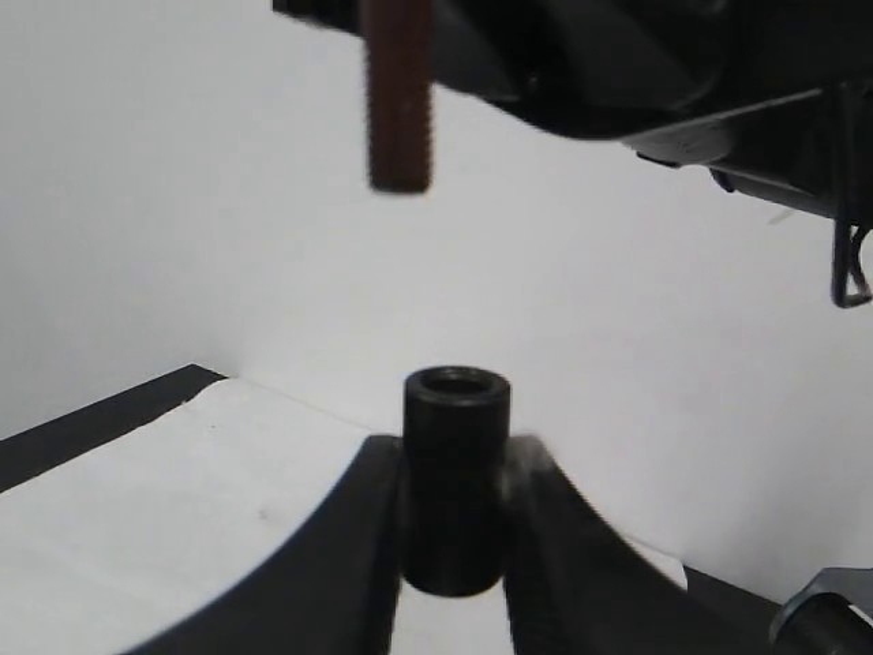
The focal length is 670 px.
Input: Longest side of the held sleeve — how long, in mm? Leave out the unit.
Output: 35
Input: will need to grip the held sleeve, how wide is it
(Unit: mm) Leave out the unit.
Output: 14
